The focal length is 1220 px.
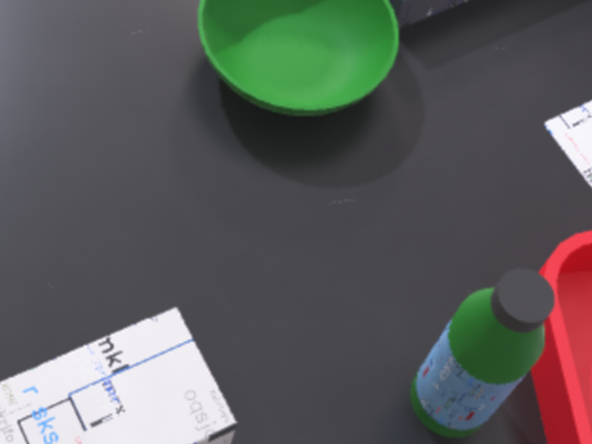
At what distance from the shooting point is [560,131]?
2.803 feet

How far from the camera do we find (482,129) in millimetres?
846

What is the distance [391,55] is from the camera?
816 millimetres

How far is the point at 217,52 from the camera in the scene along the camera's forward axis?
32.43 inches

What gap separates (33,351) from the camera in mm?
723

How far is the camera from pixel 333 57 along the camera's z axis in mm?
851
